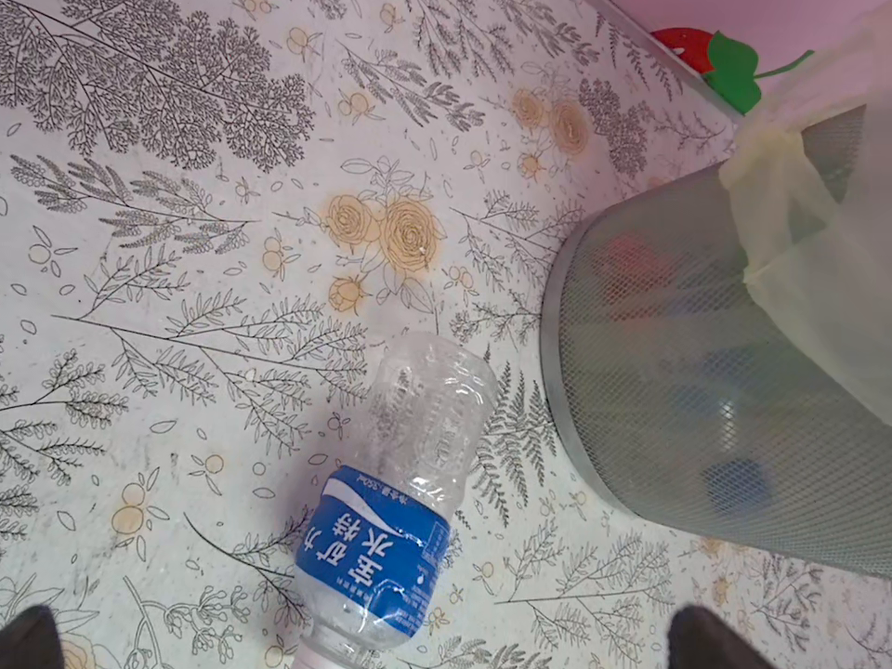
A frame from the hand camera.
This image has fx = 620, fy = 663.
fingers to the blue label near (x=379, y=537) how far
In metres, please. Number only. 0.156
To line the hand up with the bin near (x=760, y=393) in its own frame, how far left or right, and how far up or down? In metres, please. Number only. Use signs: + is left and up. (-0.183, -0.084)
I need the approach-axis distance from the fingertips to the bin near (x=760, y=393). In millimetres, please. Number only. 174
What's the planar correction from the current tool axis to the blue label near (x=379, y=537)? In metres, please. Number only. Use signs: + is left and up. (-0.005, -0.105)
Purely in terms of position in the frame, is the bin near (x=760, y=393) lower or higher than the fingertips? higher
